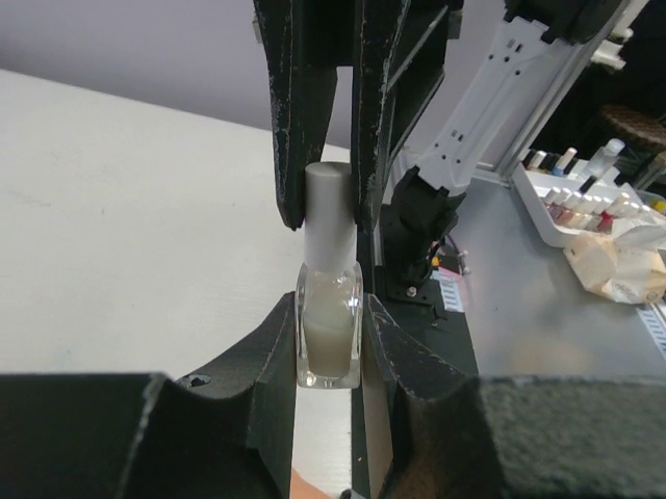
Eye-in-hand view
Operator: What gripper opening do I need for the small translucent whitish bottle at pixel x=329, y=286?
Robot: 2.0 cm
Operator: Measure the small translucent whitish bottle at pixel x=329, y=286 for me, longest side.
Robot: 7.2 cm
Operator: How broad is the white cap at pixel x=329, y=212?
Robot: 1.4 cm
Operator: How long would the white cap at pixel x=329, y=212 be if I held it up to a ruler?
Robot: 3.2 cm
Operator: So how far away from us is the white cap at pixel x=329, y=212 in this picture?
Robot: 11.5 cm
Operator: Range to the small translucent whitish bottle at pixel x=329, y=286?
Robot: 12.3 cm
